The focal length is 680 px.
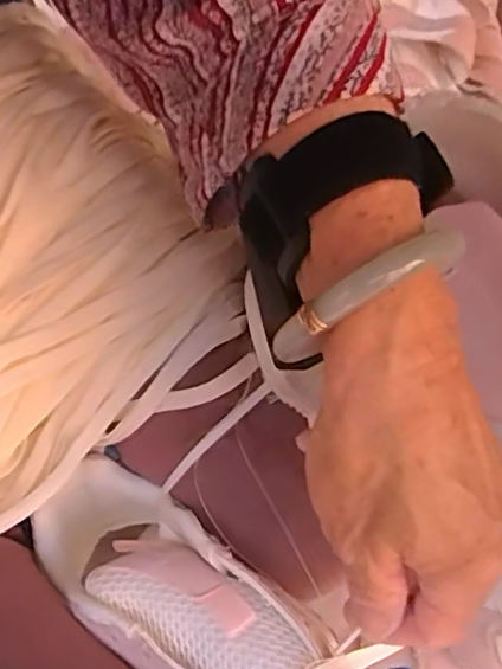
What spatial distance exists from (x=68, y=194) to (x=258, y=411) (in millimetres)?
127

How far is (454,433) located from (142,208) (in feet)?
0.59

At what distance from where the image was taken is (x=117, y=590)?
277 mm

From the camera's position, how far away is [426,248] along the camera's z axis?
21.0 cm

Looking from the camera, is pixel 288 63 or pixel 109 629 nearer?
pixel 288 63

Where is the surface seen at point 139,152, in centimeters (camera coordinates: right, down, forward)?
(-5.4, -8.5, 33.7)

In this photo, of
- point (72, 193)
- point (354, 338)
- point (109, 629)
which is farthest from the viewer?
point (72, 193)

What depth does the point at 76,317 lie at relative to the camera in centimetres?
29.8

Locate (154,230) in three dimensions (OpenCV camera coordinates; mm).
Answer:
(-45, -47, 321)

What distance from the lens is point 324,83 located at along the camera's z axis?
213mm

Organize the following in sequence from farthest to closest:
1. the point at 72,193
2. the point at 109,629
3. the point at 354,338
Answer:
the point at 72,193, the point at 109,629, the point at 354,338

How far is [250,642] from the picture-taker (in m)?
0.26

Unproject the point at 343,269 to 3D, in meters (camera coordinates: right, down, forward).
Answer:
(0.027, -0.018, 0.208)

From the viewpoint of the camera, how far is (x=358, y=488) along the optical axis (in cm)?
21.0

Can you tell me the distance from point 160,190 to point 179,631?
20.2 centimetres

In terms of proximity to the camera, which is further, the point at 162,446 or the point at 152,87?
the point at 162,446

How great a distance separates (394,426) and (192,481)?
5.08 inches

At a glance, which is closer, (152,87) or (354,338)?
(354,338)

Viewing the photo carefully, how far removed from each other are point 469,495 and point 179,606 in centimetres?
12.8

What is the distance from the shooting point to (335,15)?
0.714ft

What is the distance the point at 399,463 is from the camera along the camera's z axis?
204 mm

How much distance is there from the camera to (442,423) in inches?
8.20

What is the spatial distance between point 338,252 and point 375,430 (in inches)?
2.10
